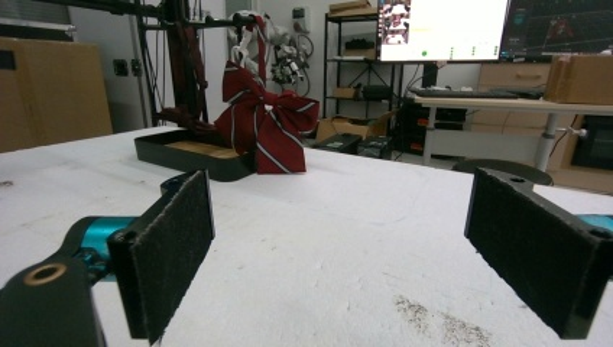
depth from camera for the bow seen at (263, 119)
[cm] 39.6 centimeters
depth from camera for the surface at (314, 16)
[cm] 321.3 centimeters
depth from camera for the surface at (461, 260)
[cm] 22.9 centimeters
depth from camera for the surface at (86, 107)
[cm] 174.7 centimeters
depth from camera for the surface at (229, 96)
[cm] 40.2 centimeters
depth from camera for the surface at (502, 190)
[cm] 8.9 centimeters
